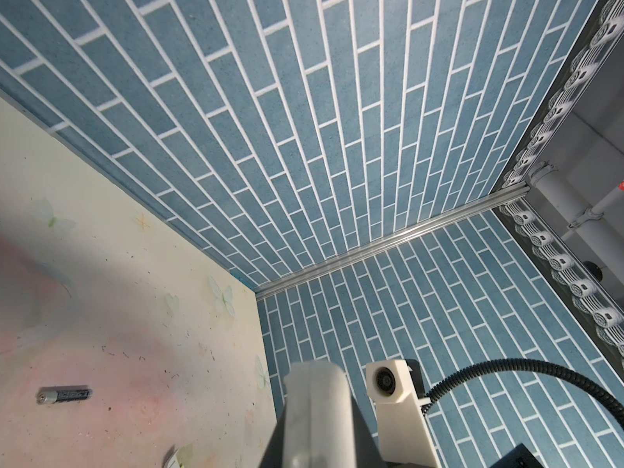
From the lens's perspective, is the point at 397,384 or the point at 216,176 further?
the point at 216,176

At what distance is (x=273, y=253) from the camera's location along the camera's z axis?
76.8 cm

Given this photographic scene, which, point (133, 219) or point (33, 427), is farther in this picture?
point (133, 219)

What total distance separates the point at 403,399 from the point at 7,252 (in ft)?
1.242

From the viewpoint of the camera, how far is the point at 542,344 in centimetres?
64.6

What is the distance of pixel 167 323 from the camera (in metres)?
0.420

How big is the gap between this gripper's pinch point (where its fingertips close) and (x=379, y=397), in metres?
0.136

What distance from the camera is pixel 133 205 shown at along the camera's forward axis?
1.473 ft

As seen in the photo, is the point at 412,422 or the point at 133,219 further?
the point at 133,219

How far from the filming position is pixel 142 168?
45.7cm

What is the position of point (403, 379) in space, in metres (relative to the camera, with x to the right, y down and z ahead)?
(0.071, 0.106, 0.193)

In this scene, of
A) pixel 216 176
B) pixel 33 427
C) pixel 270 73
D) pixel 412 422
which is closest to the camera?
pixel 412 422

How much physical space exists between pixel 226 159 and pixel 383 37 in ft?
1.005

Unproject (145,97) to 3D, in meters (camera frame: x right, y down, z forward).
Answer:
(-0.227, -0.172, 0.380)

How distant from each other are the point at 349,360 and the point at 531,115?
0.733m

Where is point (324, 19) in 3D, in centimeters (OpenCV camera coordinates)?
(1.6, -25.9, 36.4)

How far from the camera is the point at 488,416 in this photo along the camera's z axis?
60.5 cm

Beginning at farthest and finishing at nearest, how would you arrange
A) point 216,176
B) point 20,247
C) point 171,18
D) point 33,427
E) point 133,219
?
point 216,176
point 133,219
point 171,18
point 20,247
point 33,427

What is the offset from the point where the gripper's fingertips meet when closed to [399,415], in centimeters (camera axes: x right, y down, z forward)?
(6.6, 7.2, 9.9)

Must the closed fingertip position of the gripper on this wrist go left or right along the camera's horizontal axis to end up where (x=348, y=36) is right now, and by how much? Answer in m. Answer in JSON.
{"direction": "right", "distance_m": 0.050}

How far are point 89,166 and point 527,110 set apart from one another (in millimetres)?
840

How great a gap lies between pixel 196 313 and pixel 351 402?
1.630 ft

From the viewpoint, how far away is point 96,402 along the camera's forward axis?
0.896 feet

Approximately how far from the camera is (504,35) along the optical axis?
44.5cm

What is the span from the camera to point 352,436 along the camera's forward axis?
62 millimetres

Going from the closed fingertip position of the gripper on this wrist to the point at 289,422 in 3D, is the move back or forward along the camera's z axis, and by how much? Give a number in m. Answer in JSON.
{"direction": "back", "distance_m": 0.024}

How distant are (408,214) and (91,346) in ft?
2.500
